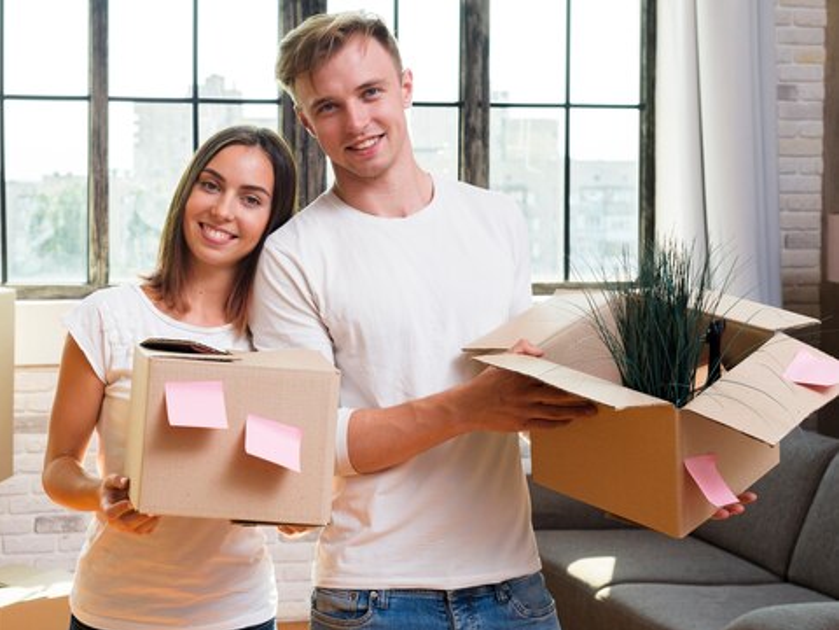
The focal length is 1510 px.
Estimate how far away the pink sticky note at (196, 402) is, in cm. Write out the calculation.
Endpoints: (165, 405), (226, 405)
Physical span ≈ 7.3 cm
Apparent span = 226 − 165 = 61 px
Depth = focal length × physical span ÷ apparent span = 1510 × 7.3 ÷ 61 = 180.7 cm
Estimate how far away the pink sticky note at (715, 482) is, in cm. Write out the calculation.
Endpoints: (694, 456), (726, 507)
Physical span ≈ 7.4 cm
Apparent span = √((726 − 694)² + (507 − 456)²) = 60 px
Depth = focal length × physical span ÷ apparent span = 1510 × 7.4 ÷ 60 = 186.2 cm
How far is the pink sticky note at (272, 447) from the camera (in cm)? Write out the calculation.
Endpoints: (244, 433), (301, 451)
Physical span ≈ 7.2 cm
Apparent span = √((301 − 244)² + (451 − 433)²) = 60 px
Depth = focal length × physical span ÷ apparent span = 1510 × 7.2 ÷ 60 = 181.2 cm
